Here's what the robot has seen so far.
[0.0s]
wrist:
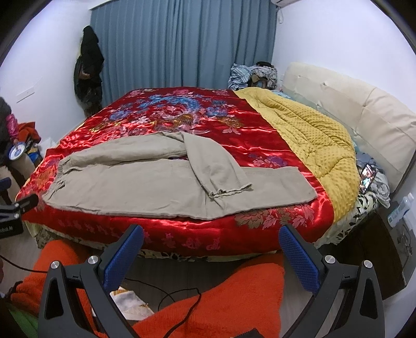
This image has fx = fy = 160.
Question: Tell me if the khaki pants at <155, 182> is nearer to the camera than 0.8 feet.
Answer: no

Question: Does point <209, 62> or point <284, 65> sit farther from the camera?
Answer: point <209, 62>

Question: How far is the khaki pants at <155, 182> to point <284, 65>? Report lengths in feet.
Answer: approx. 7.5 feet

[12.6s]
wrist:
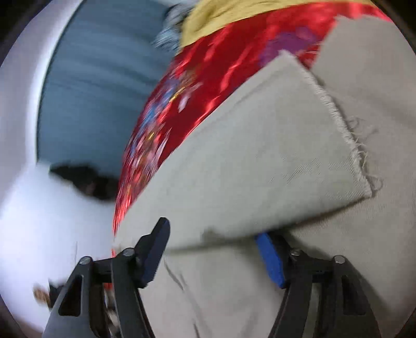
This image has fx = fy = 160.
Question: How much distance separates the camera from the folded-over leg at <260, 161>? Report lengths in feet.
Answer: approx. 0.4 feet

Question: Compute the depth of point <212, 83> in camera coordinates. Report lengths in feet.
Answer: approx. 0.8 feet

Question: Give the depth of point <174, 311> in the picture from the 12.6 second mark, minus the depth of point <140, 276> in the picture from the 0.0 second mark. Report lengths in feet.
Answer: -1.7 feet

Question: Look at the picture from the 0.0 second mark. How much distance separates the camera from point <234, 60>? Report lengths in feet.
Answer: approx. 6.4 feet

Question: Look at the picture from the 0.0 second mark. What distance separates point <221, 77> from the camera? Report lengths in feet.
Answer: approx. 6.8 feet

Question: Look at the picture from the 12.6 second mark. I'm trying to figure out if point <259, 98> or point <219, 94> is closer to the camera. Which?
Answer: point <259, 98>

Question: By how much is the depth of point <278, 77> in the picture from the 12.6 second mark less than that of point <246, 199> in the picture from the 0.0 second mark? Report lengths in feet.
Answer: 1.0 feet

